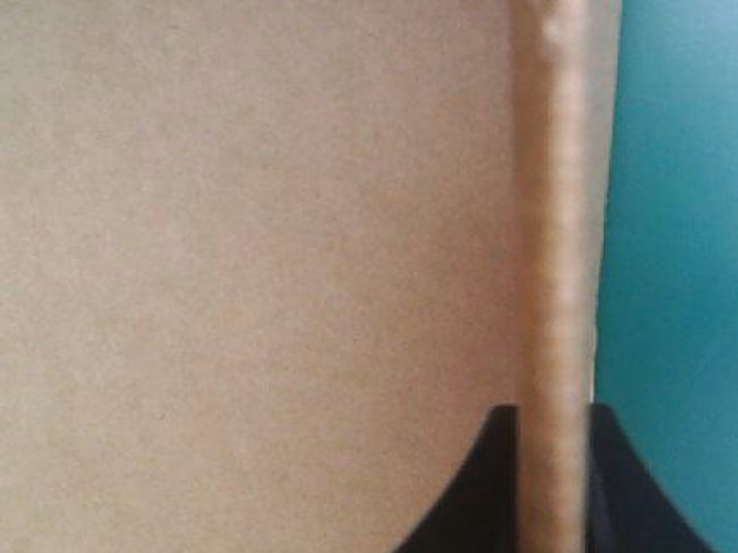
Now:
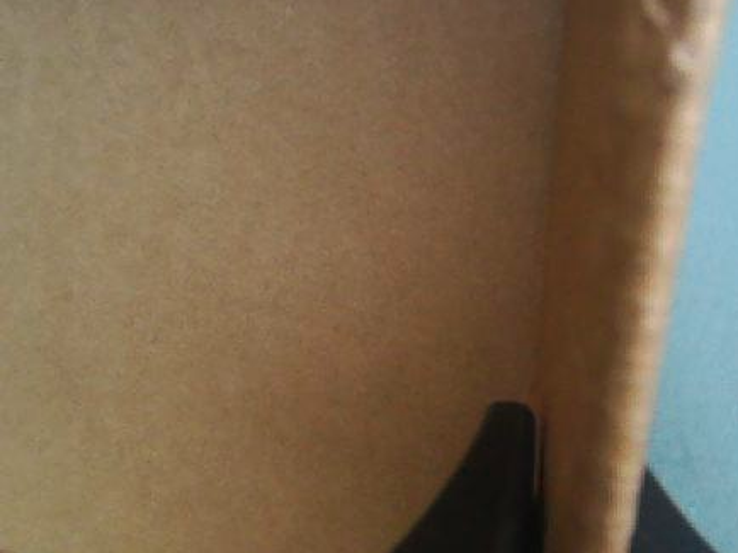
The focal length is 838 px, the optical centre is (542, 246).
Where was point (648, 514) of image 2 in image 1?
on the gripper
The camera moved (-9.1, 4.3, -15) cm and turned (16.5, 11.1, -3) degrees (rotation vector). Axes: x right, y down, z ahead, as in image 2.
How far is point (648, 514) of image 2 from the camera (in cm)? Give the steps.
Same point in image 1: it moves with the camera, so can't triangulate
Estimated depth ≈ 9.0 cm
